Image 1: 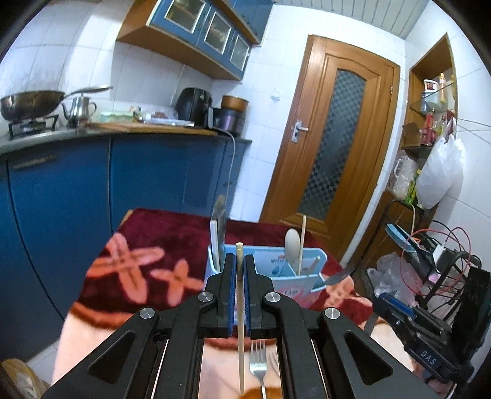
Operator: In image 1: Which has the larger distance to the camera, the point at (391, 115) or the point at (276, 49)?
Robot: The point at (276, 49).
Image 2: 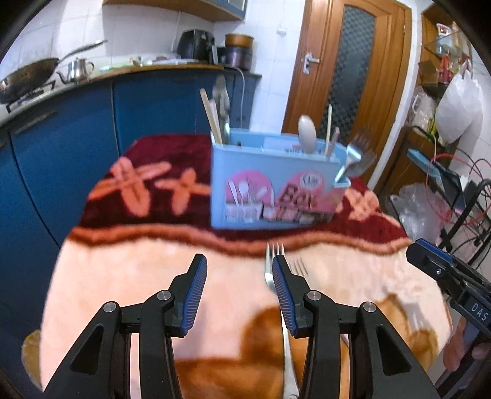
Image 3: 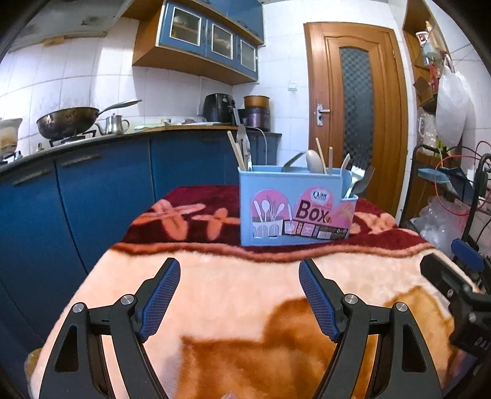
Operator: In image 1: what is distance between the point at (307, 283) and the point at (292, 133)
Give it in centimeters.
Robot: 134.7 centimeters.
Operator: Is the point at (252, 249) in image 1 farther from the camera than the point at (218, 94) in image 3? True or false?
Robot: False.
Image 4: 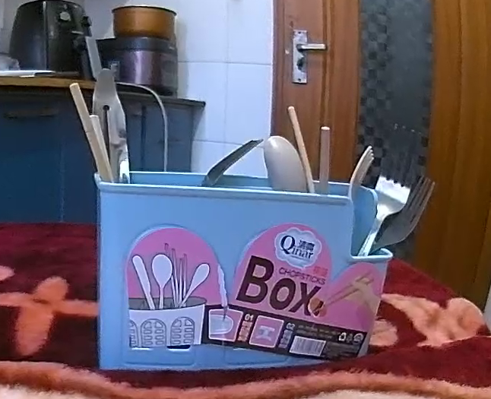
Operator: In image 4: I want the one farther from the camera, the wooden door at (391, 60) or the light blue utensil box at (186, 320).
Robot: The wooden door.
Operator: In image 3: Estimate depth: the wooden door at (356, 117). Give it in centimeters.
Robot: 114.9 centimeters.
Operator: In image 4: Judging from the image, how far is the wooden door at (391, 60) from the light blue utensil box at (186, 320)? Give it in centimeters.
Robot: 143.9 centimeters.
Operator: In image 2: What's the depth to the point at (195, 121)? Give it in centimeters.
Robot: 91.7 centimeters.
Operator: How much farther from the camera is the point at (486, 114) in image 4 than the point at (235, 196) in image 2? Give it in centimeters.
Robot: 122.2 centimeters.
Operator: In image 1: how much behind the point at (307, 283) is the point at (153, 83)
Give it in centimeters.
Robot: 74.0 centimeters.
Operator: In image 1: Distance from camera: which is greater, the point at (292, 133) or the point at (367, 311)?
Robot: The point at (292, 133).
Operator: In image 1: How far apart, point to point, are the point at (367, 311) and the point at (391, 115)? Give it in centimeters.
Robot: 154.9 centimeters.
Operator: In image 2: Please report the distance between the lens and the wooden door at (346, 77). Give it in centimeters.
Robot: 96.2 centimeters.
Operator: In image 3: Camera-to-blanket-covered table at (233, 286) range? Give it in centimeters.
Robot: 19.4 centimeters.
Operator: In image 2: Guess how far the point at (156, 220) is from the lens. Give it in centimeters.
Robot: 23.4 centimeters.
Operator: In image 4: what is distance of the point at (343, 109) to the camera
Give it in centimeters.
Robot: 152.3 centimeters.
